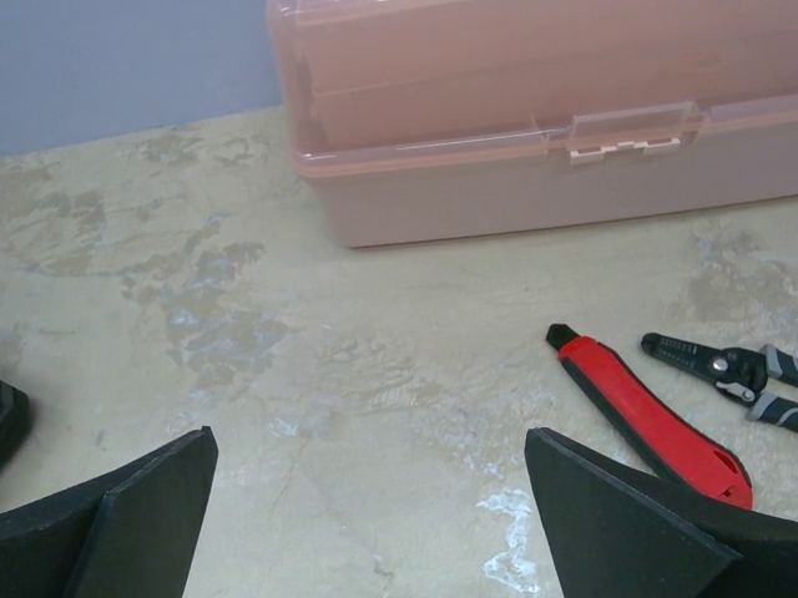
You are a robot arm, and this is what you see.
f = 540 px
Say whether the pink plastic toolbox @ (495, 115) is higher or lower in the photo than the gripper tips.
The pink plastic toolbox @ (495, 115) is higher in the photo.
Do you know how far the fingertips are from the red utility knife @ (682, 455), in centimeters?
roughly 26.2 cm
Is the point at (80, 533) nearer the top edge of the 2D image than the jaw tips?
No.
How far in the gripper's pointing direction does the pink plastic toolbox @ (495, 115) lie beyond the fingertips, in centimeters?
Still 24.7 cm.
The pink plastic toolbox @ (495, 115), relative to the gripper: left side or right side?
The answer is right.
